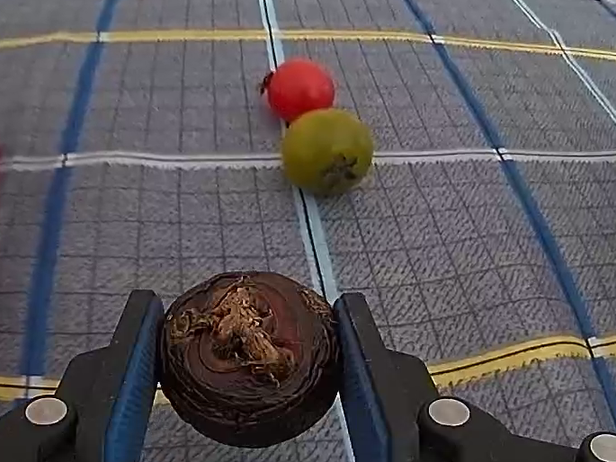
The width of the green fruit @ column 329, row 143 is 1.4 inches.
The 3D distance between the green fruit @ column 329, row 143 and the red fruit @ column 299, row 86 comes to 1.9 inches.
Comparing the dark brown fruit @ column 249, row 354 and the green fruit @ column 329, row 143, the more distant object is the green fruit.
